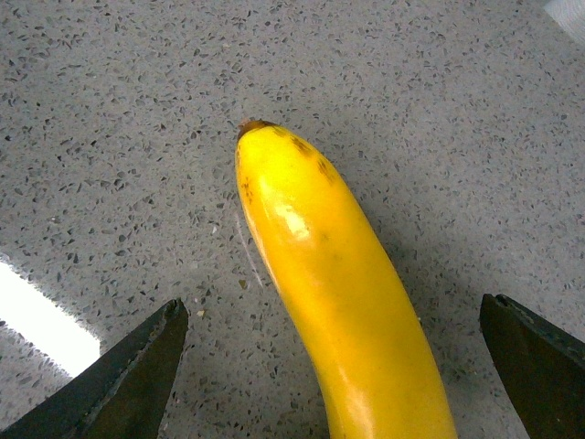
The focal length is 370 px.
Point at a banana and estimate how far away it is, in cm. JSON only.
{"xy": [338, 283], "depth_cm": 10.4}
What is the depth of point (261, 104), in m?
0.15
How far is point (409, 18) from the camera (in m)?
0.18
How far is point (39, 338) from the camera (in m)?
0.12
